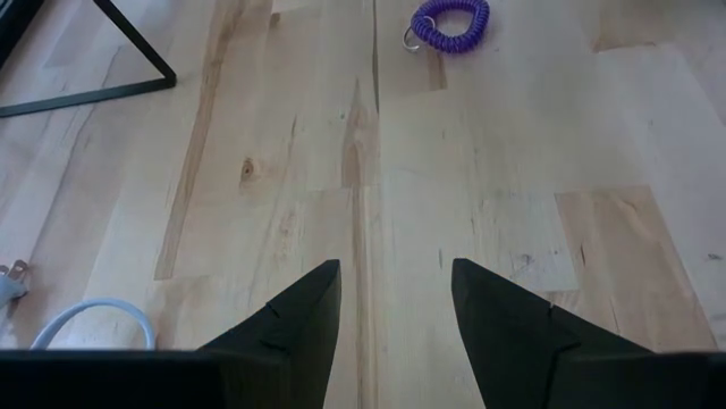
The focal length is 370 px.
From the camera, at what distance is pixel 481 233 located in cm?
18.1

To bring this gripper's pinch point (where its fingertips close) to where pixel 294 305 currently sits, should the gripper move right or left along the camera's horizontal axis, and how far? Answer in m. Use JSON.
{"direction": "left", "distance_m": 0.025}

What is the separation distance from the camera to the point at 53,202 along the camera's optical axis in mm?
249

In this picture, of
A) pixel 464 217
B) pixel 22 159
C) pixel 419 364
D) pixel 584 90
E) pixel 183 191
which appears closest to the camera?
pixel 419 364

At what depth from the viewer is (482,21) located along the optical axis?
0.789 feet

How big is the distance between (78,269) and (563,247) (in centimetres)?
27.0

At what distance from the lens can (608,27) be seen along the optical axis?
0.742ft

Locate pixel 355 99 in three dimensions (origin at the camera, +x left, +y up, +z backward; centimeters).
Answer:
(0.7, 7.1, -23.9)

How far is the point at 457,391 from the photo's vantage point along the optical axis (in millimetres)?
152

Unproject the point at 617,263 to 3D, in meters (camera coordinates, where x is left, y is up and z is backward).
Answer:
(-0.112, -0.025, -0.163)

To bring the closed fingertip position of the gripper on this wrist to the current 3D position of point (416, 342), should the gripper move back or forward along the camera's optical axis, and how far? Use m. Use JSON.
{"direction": "forward", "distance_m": 0.054}

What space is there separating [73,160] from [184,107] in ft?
0.293

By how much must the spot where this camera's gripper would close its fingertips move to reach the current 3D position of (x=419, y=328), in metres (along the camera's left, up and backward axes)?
(-0.014, -0.036, -0.057)

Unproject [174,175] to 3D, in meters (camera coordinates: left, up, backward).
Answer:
(0.126, 0.021, -0.239)

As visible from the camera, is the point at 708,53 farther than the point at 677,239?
Yes

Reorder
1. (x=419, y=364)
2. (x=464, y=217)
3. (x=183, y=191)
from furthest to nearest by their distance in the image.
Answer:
(x=183, y=191) > (x=464, y=217) > (x=419, y=364)

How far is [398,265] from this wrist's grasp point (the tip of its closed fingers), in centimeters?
7.3

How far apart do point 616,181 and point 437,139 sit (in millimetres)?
93

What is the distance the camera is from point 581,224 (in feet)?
0.570

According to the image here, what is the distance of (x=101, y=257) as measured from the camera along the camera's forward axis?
0.720ft

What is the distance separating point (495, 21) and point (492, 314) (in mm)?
232

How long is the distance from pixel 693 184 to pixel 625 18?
120mm

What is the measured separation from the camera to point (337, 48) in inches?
10.45

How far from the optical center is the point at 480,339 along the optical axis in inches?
3.45

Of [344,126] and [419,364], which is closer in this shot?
[419,364]

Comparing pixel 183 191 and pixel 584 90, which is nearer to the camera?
pixel 584 90

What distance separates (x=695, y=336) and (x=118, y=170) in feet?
1.080
